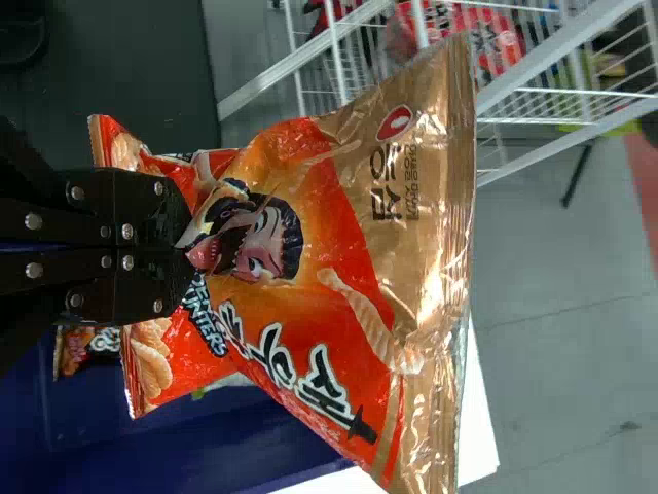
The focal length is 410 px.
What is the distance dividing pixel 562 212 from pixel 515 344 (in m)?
0.52

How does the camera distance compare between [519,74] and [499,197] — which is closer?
[519,74]

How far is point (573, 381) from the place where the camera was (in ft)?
4.43

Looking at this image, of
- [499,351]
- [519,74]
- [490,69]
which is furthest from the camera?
[499,351]

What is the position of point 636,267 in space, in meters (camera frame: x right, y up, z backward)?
(1.149, -0.085, -1.519)

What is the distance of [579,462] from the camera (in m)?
1.30

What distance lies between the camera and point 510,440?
4.070ft

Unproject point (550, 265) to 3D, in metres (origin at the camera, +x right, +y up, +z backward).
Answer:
(0.754, -0.071, -1.401)

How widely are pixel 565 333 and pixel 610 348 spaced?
0.20 metres

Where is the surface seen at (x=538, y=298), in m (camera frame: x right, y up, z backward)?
(0.693, -0.184, -1.365)

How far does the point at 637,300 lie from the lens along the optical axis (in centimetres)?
149.8

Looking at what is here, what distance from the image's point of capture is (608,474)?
1331 millimetres

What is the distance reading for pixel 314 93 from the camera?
3.613 ft

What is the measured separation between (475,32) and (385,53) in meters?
0.24

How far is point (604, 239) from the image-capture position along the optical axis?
1.49m

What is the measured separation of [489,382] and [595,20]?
1.17 m

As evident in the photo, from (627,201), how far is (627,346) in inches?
21.72

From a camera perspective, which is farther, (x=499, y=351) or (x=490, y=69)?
(x=499, y=351)

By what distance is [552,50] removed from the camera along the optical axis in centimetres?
32.4

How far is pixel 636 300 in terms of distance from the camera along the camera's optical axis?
4.908 feet

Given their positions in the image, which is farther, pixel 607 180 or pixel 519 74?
pixel 607 180

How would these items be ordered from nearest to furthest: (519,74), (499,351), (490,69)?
1. (519,74)
2. (490,69)
3. (499,351)

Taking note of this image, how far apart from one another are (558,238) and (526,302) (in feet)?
0.91
